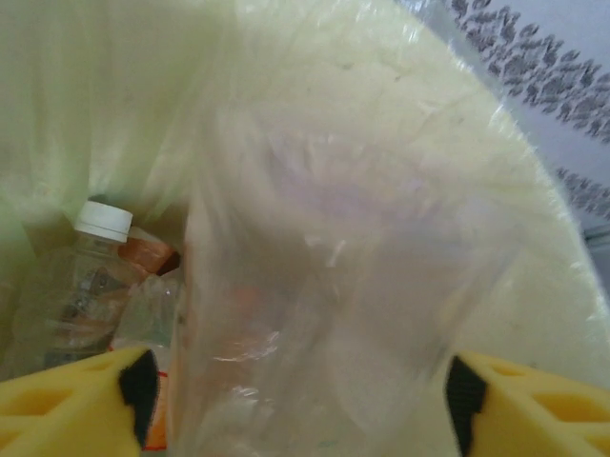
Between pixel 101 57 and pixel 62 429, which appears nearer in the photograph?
pixel 62 429

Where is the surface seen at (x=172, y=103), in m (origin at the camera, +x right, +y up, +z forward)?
(-0.060, 0.060, 0.175)

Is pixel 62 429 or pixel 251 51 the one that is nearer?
pixel 62 429

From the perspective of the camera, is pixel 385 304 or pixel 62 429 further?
pixel 385 304

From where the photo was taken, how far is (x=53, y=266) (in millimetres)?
236

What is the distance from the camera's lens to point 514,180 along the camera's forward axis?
15.2 cm

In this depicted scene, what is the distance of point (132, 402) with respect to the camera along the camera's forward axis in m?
0.09

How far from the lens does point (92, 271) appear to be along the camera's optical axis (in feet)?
0.77

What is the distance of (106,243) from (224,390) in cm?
14.7

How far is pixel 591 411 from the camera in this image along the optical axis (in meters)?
0.07

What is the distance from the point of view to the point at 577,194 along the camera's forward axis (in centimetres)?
61.0

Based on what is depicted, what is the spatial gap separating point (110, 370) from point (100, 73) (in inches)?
4.71

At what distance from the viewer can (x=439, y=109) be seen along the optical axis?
0.15 metres

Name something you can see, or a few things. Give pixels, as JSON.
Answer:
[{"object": "white-capped clear bottle", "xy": [95, 275]}, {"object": "blurred clear bottle", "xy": [334, 287]}]

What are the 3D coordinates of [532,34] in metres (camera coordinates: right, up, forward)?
(0.210, 0.177, 0.333)

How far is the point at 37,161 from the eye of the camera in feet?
0.54

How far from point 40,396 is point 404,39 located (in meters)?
0.15

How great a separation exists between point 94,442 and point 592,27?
0.45 metres
